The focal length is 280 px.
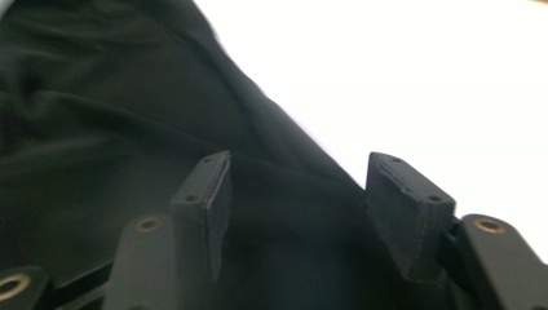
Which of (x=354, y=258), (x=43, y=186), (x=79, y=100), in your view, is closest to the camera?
(x=354, y=258)

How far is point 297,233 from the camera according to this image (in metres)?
0.127

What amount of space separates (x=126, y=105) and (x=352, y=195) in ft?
0.518

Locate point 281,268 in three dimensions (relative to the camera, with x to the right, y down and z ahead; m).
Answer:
(0.003, 0.047, 0.116)

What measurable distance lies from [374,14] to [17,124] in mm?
297

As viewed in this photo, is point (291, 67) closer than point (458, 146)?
No

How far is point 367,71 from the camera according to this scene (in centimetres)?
22.1

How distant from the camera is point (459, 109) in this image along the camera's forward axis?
0.196 m

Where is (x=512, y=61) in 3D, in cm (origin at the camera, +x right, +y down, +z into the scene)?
(19.3, -7.5, 22.5)

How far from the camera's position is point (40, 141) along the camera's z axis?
17.0cm

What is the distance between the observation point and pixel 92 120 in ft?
0.592

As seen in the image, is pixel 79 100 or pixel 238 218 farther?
pixel 79 100

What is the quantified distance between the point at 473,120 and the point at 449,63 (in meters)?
0.062

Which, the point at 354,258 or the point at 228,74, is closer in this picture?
the point at 354,258

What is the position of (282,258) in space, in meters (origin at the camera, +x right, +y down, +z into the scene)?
(0.004, 0.044, 0.119)

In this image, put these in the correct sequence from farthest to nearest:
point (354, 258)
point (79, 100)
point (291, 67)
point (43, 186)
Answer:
1. point (291, 67)
2. point (79, 100)
3. point (43, 186)
4. point (354, 258)

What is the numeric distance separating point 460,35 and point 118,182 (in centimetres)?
29.6

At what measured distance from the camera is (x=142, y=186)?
6.17 inches

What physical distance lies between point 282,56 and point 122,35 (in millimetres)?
135

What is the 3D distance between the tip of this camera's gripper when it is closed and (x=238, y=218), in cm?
4.1

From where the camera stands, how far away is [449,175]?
16.6 centimetres

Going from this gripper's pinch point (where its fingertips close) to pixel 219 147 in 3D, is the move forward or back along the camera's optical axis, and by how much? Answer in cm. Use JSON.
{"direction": "forward", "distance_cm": 5.7}

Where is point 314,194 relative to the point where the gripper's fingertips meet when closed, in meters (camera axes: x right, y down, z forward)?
(0.012, 0.014, 0.031)

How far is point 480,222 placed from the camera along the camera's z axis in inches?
2.53

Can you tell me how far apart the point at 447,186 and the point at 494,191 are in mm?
25

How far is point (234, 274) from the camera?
114 mm

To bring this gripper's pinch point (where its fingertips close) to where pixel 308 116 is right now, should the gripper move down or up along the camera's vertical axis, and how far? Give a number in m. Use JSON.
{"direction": "up", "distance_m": 0.033}
